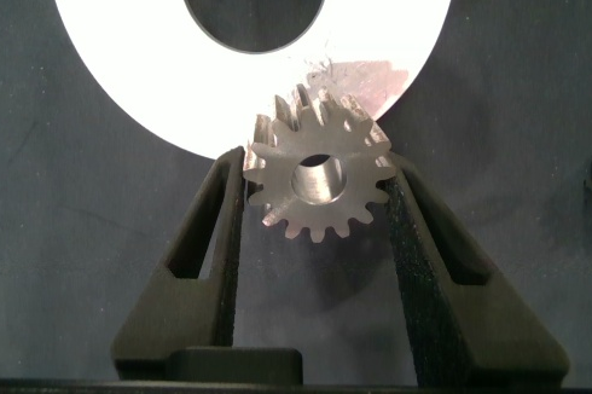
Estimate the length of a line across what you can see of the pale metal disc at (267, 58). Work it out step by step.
Actual size: about 12.8 cm
Opposite edges: (82, 58), (425, 58)
Size in the image = 425 - 82 = 343 px
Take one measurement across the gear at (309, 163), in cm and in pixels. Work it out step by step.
Actual size: about 3.7 cm
Opposite edges: (247, 147), (376, 182)
Size in the image = sqrt((376 - 247)^2 + (182 - 147)^2) = 134 px
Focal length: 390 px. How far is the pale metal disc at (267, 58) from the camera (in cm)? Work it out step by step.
Distance = focal length * actual size / size in the image = 390 * 12.8 / 343 = 14.6 cm
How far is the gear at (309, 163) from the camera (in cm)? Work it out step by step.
Distance = focal length * actual size / size in the image = 390 * 3.7 / 134 = 10.8 cm
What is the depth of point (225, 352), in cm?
6.1
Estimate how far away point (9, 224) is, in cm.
18.0
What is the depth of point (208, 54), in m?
0.144
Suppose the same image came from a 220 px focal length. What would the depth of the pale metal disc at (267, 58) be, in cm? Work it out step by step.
Distance = focal length * actual size / size in the image = 220 * 12.8 / 343 = 8.2 cm
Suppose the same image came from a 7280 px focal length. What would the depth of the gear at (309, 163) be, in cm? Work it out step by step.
Distance = focal length * actual size / size in the image = 7280 * 3.7 / 134 = 201.0 cm
